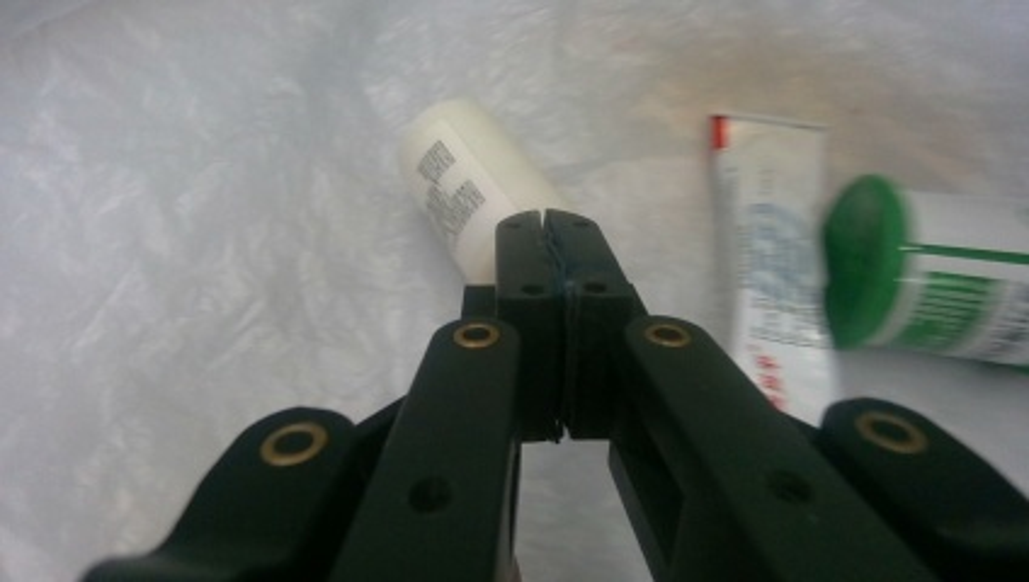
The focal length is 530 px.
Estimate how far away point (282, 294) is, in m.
0.135
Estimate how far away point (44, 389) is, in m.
0.127
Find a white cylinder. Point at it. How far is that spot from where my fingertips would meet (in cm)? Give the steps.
Where the fingertips would meet: pixel (538, 268), depth ≈ 10.8 cm
White cylinder: pixel (474, 178), depth ≈ 12.0 cm
Ahead = object depth − fingertip depth = 12.0 − 10.8 = 1.2 cm
Right of the fingertips ≈ -1.4 cm
Down from the fingertips ≈ -2.1 cm
Straight-line distance = √(ahead² + right² + down²) = √(1.2² + (-1.4)² + (-2.1)²) = 2.8 cm
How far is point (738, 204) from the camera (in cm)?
13.4
